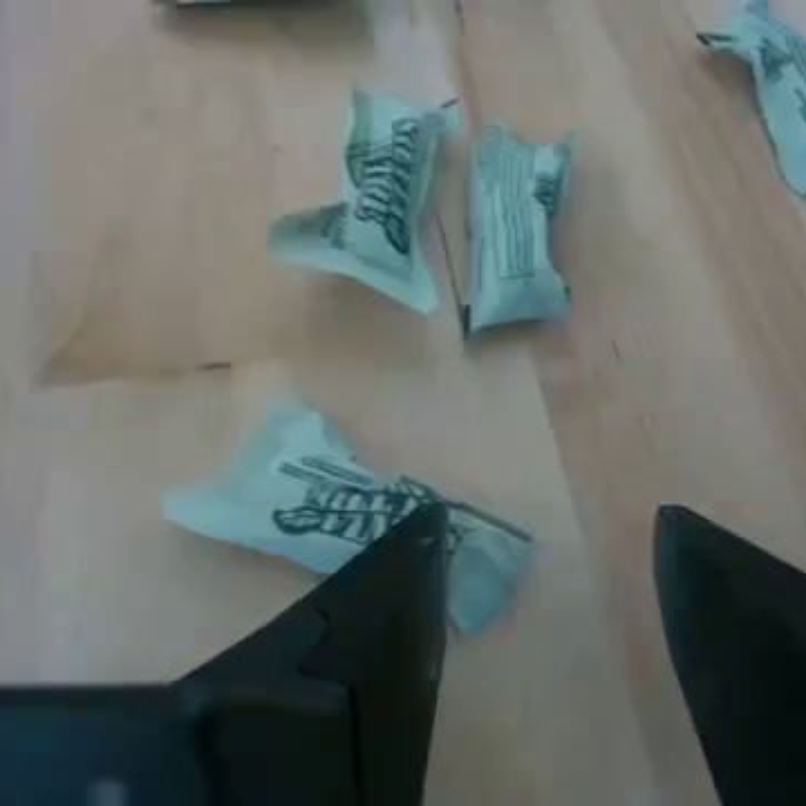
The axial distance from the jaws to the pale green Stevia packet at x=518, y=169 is 59mm.
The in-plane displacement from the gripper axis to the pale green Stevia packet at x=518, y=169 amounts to 4mm left and 51mm up.
